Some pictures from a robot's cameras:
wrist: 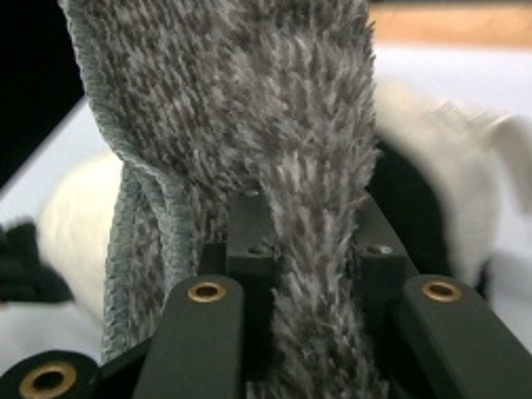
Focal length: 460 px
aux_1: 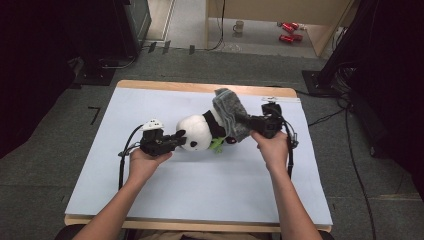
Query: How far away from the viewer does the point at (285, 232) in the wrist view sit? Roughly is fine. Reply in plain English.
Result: The point at (285, 232) in the wrist view sits about 8 centimeters away.
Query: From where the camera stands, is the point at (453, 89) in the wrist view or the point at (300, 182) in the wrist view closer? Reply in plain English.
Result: The point at (300, 182) in the wrist view, it seems.
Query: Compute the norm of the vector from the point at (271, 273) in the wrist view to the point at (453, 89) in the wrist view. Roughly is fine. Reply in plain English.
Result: It's about 29 centimeters.
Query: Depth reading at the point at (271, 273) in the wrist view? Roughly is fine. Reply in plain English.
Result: Depth: 8 centimeters.
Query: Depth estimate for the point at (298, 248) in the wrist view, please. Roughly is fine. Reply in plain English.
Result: About 8 centimeters from the camera.
